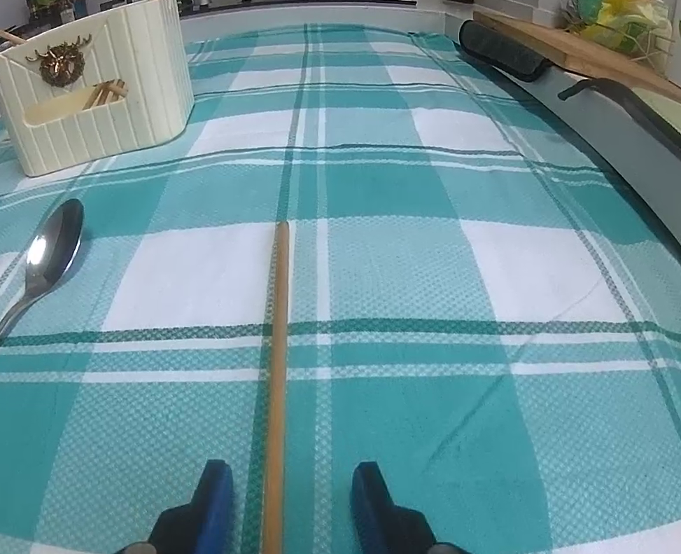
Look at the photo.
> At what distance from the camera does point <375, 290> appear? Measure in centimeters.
The camera is 19.3 cm from point <375, 290>.
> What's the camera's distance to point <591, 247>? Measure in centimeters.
Looks like 22.7 cm.
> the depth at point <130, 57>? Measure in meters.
It's roughly 0.271 m from the lens.
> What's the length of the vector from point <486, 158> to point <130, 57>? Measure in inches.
My estimate is 10.8 in.
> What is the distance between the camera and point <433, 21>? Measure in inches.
Roughly 26.4 in from the viewpoint.
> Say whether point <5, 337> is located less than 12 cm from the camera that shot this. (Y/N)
N
